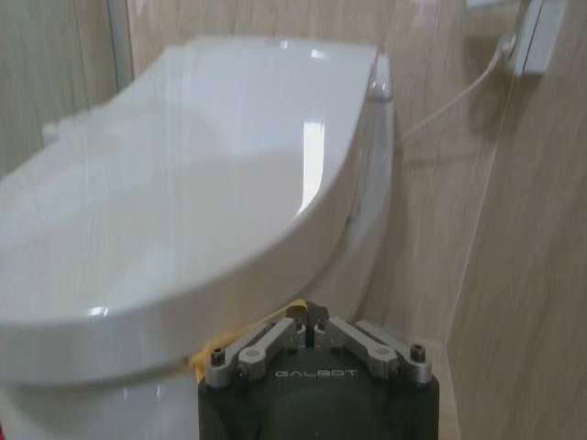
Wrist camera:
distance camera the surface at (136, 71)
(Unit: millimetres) About 948 millimetres.
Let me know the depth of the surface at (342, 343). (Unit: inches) Estimated at 6 inches.
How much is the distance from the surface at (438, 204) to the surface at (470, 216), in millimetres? Straight line: 80 millimetres.
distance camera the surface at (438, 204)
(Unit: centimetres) Somewhere near 78 centimetres.
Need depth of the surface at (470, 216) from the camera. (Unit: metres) The surface at (470, 216) sits about 0.76 metres away.
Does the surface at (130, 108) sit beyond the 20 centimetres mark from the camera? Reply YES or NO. YES.
